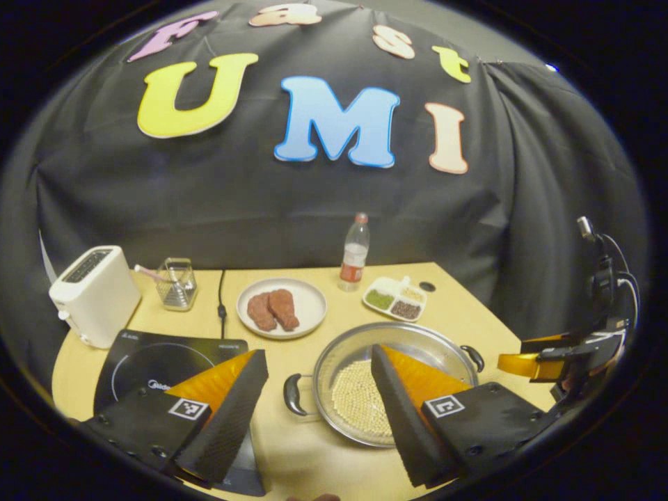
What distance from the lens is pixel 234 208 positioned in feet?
1.825

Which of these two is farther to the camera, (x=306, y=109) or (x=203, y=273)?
(x=203, y=273)

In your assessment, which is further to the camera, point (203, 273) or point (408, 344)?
point (203, 273)

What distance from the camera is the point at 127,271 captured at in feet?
1.189

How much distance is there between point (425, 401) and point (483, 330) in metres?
0.521

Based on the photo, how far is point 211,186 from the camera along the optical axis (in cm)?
50.7

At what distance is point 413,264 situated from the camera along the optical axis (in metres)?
0.799

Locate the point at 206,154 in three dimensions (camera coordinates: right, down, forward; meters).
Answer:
(-0.326, -0.287, 0.459)

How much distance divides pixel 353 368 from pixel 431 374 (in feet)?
0.987

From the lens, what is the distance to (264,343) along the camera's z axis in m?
0.413

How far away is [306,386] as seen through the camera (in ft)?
1.082

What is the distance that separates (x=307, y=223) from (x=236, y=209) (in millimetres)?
207

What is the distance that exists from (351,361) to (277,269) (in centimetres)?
42.6

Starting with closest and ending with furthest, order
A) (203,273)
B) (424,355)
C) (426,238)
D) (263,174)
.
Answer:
(424,355), (263,174), (203,273), (426,238)

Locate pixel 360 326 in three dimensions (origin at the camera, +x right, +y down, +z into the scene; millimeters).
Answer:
(53, 165, 401)

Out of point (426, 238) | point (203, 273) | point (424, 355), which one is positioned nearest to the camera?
point (424, 355)

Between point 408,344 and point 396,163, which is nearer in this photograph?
point 408,344

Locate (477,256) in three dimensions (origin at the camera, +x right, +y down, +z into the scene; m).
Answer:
(0.698, 0.030, 0.914)

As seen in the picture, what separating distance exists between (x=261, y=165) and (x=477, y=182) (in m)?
0.798

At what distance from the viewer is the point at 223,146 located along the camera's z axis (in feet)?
1.523

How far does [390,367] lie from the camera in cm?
11.3

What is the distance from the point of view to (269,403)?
0.278 meters

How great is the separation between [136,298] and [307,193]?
1.879 feet
